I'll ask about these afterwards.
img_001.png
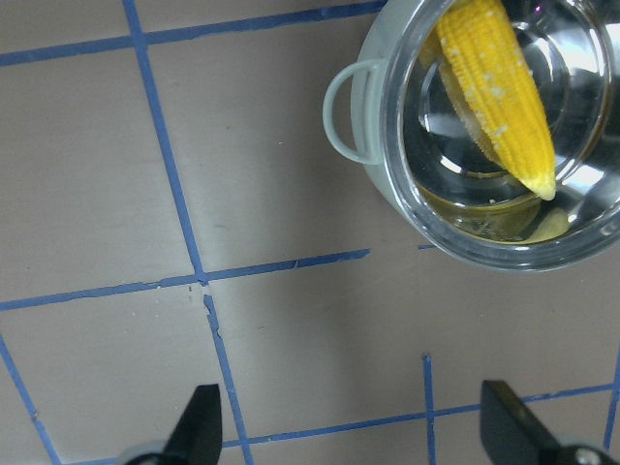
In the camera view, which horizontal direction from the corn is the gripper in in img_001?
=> left
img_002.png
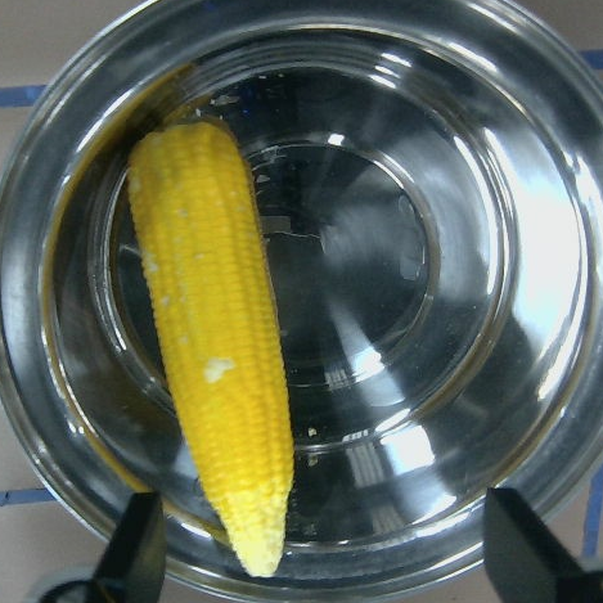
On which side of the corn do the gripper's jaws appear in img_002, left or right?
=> right
